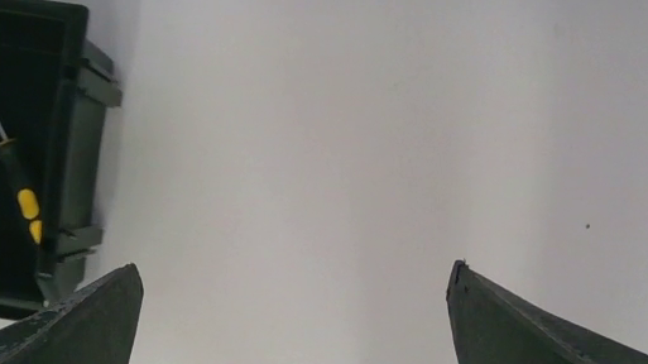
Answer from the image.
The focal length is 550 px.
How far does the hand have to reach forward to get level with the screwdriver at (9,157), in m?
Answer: 0.16 metres
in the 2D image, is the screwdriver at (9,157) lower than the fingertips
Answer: no
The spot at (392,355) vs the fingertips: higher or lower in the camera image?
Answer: lower
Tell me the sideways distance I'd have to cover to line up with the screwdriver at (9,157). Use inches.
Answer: left: 7 inches
